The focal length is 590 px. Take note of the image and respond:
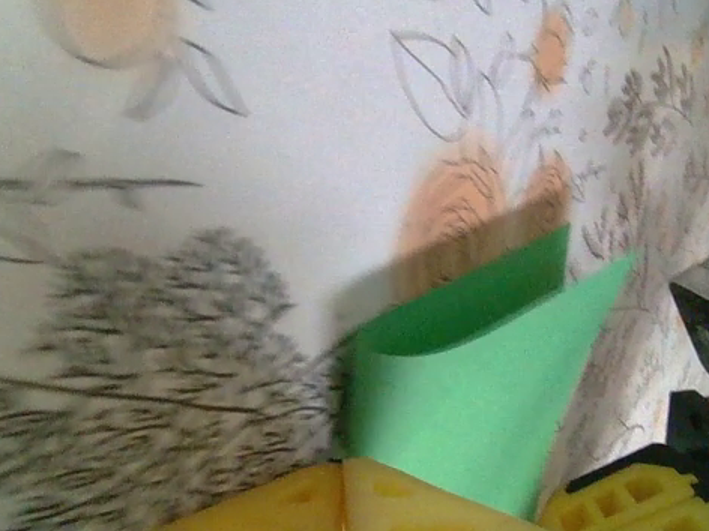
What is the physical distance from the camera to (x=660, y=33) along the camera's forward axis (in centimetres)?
19.1

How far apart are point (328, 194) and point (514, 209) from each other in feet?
0.205

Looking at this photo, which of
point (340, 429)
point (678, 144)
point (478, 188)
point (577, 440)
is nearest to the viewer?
point (340, 429)

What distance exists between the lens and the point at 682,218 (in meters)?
0.274

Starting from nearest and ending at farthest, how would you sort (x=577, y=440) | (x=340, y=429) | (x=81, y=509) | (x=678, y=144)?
1. (x=81, y=509)
2. (x=340, y=429)
3. (x=577, y=440)
4. (x=678, y=144)

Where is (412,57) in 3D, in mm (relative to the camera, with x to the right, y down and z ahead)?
(9, -33, 93)

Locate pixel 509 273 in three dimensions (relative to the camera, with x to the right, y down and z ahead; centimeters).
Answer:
(3.6, 0.2, 13.6)

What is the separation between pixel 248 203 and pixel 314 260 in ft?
0.051

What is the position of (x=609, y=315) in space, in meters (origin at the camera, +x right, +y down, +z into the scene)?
(0.090, 0.018, 0.210)

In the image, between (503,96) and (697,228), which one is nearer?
(503,96)

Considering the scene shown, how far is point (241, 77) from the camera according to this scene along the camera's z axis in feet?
0.225

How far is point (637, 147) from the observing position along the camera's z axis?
197 mm

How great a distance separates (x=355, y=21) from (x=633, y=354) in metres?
0.218

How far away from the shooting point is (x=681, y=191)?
26.0cm

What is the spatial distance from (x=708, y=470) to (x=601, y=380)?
0.045 m

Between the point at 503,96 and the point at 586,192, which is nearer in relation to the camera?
the point at 503,96

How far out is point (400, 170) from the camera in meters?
0.097

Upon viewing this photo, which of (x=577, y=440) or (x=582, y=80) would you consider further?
(x=577, y=440)

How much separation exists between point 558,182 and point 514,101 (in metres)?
0.035

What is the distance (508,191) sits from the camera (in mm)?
129

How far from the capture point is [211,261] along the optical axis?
7.0 cm

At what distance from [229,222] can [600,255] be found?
15.0 centimetres

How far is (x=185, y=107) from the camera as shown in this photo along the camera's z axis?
2.50 inches
